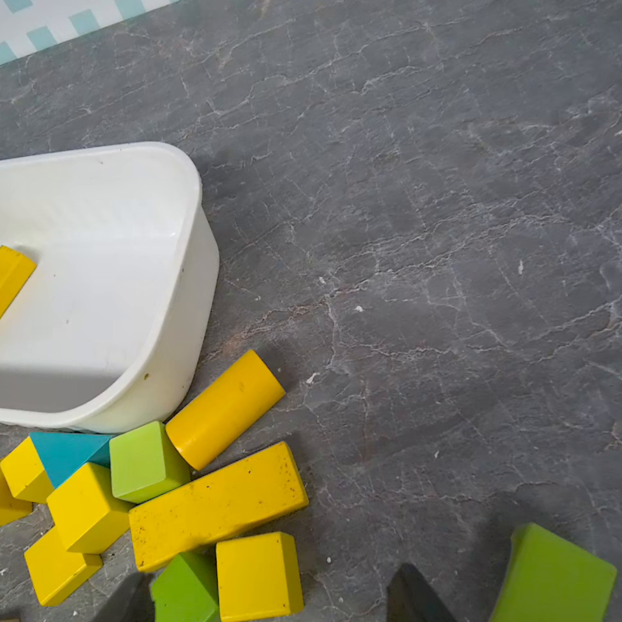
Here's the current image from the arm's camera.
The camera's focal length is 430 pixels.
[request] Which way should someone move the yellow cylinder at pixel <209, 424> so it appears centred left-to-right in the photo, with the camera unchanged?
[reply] right
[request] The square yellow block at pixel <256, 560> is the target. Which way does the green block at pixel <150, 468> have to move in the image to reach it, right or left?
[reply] right
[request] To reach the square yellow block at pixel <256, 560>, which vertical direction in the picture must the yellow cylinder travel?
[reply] down
